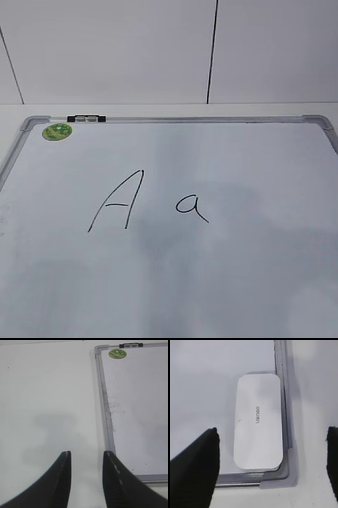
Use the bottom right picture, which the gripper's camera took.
In order to align with the eraser at pixel column 257, row 428, should the arm translate left or right?
Answer:
To grasp the eraser at pixel column 257, row 428, the jaws have to slide left.
how much further forward from the gripper tips to the eraser at pixel column 257, row 428
I need it in centimetres.
Answer:
The forward offset of the eraser at pixel column 257, row 428 from the gripper's fingertips along the gripper's pointing direction is 15.4 cm.
